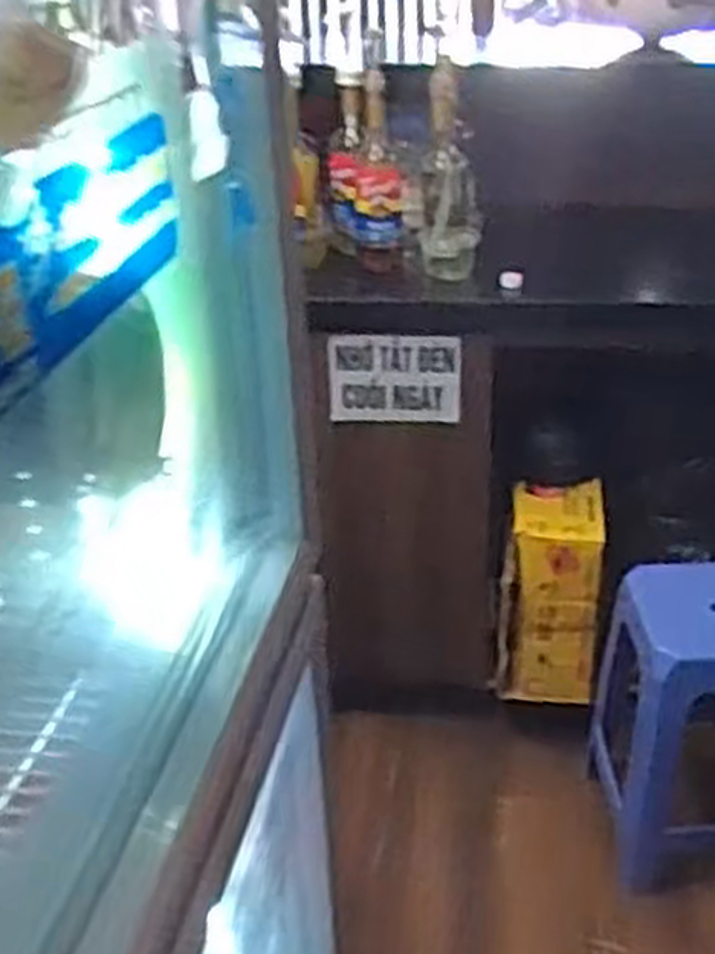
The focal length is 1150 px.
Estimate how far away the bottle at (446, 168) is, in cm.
190.6
